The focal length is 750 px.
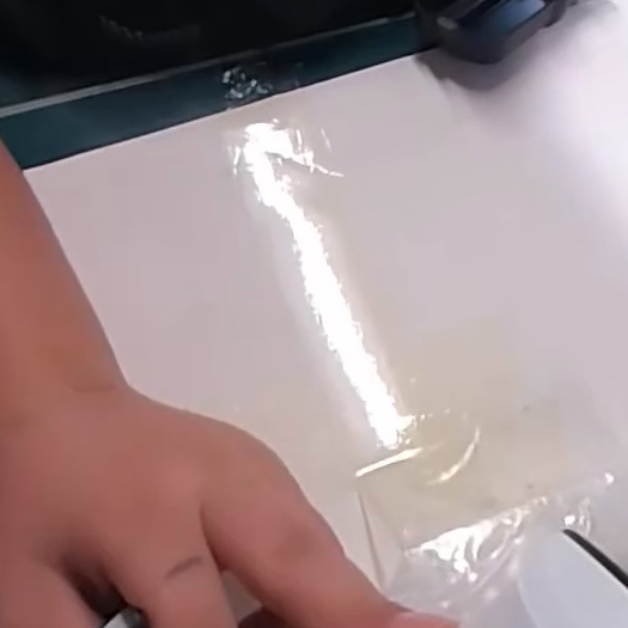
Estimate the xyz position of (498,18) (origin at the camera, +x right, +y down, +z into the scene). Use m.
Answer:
(0.092, -0.148, 0.358)

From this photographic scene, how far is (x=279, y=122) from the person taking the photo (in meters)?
0.34

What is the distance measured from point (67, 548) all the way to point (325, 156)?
202 millimetres

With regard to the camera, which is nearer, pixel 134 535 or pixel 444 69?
pixel 134 535

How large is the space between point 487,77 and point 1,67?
233 millimetres

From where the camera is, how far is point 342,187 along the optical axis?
324 mm

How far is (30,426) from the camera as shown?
0.705 ft

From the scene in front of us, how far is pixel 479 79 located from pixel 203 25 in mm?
132

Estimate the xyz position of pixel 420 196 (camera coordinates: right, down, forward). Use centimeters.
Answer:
(4.7, -5.2, 32.0)

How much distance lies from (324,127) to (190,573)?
0.22m

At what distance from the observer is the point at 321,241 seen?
12.83 inches

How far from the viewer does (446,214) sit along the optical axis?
1.049 ft

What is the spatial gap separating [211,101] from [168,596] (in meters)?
0.24

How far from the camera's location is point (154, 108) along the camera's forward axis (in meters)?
0.34

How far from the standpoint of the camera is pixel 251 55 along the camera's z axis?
1.136 feet

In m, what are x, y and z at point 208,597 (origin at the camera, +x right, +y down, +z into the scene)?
(-0.023, 0.060, 0.168)

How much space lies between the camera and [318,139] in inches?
13.05

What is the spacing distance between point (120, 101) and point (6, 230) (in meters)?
0.11

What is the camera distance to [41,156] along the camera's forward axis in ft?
1.07

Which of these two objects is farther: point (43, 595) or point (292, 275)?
point (292, 275)

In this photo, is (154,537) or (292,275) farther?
(292,275)
